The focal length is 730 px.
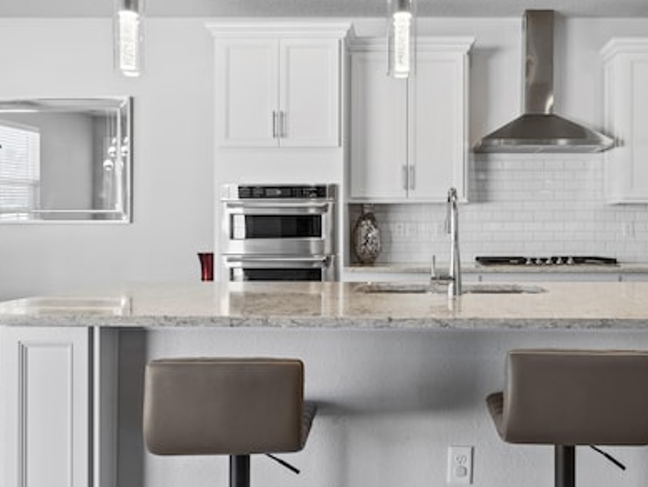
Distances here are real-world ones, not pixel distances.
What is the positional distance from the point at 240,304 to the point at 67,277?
3620mm

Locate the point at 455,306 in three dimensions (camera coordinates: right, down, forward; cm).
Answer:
(42, 20, 227)

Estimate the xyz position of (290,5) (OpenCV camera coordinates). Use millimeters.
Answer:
(-221, -1619, 4970)

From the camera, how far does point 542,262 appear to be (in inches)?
190

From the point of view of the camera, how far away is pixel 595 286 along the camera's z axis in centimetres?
292

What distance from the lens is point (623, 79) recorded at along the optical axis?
4.63 metres

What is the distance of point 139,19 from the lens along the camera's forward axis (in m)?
2.42

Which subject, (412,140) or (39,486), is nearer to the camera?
(39,486)

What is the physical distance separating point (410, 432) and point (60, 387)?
1.09 m

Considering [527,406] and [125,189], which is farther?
[125,189]

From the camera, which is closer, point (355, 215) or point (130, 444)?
point (130, 444)

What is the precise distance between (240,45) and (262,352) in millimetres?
2795

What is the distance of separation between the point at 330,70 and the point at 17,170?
2518 millimetres

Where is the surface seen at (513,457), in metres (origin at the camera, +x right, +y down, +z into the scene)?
(0.62, 0.70, 2.35)

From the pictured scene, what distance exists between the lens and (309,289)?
2.89 m

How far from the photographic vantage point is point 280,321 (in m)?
2.02

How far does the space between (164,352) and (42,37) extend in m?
3.85

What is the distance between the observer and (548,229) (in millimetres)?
5125

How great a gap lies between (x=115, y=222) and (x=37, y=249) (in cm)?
62

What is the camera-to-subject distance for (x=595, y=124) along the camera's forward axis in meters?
5.02

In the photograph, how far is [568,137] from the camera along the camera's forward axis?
181 inches

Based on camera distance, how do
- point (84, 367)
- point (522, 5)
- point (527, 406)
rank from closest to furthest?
point (527, 406), point (84, 367), point (522, 5)

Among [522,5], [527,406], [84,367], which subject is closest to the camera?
[527,406]
